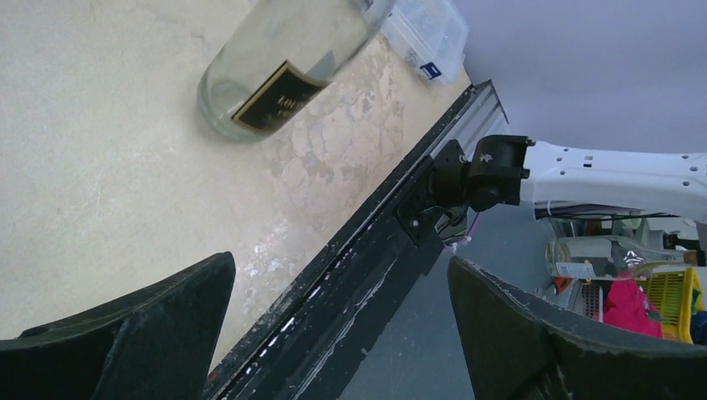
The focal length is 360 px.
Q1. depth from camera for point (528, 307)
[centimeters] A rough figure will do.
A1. 9 cm

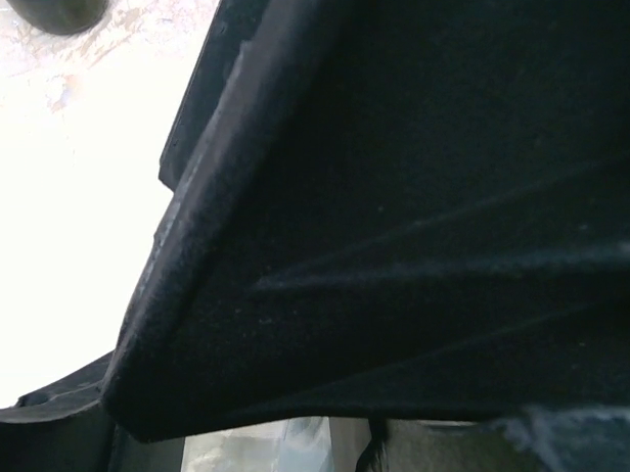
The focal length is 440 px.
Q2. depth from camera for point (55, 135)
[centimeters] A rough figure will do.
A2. 32 cm

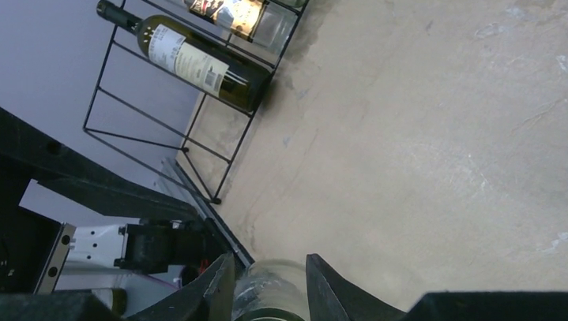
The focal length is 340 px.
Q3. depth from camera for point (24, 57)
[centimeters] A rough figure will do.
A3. 60 cm

